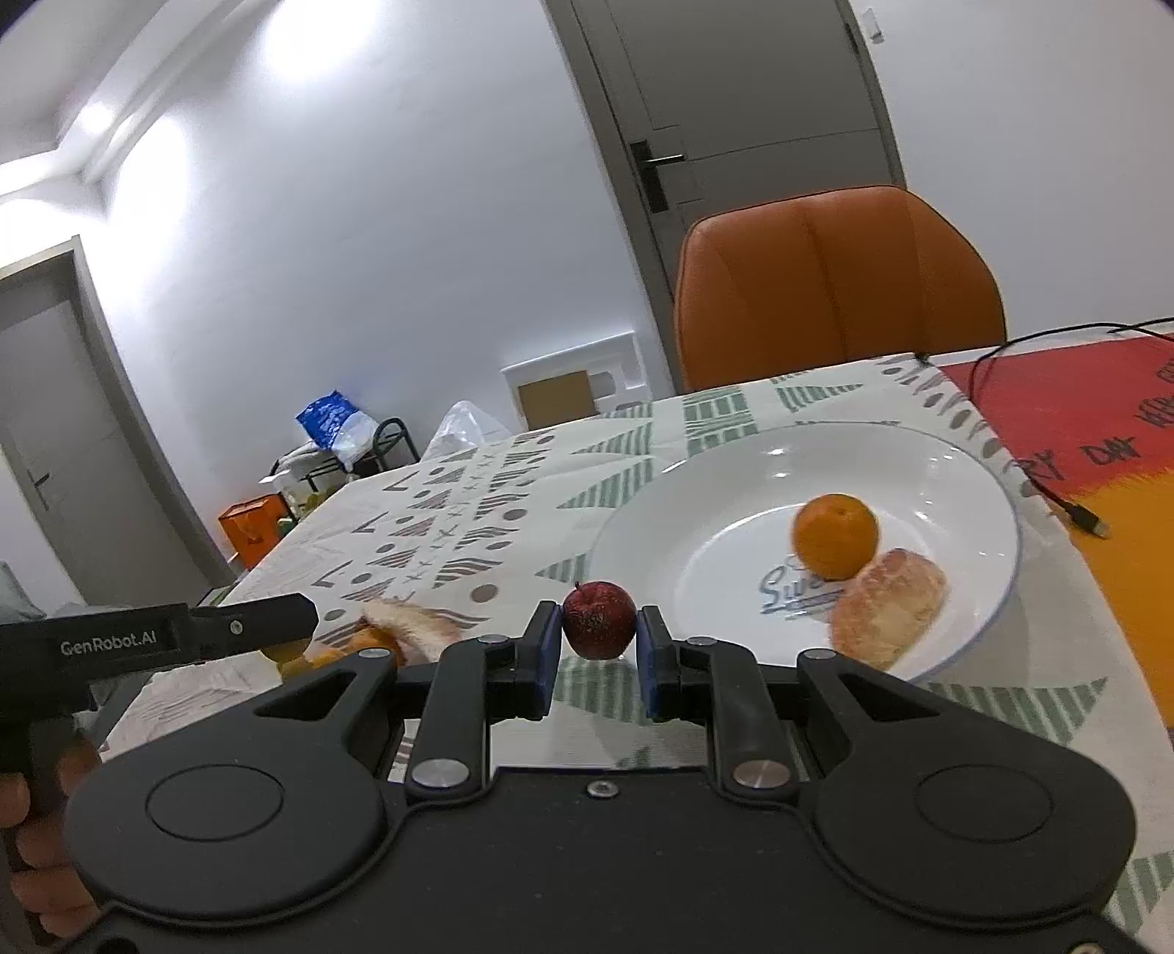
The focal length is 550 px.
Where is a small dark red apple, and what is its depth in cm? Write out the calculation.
Location: (599, 619)
Edges: (599, 581), (599, 660)
Size in pixels = 660 - 581 = 79 px
Actual size ≈ 1.9 cm
Depth = focal length * actual size / size in pixels = 550 * 1.9 / 79 = 13.2 cm
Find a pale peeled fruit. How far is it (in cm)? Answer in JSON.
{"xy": [890, 606], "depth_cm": 20.1}
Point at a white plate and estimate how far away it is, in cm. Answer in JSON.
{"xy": [734, 483], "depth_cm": 31.7}
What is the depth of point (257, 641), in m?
0.144
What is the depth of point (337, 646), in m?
0.330
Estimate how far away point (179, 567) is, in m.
2.197
